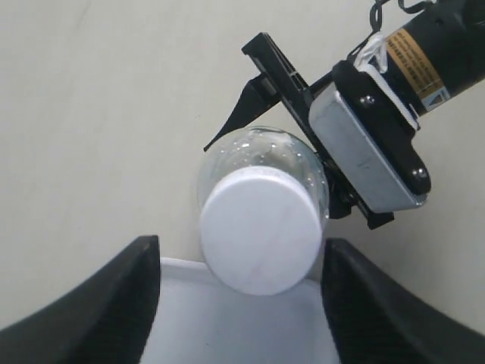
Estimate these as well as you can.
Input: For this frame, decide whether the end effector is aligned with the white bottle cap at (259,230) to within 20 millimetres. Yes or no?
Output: yes
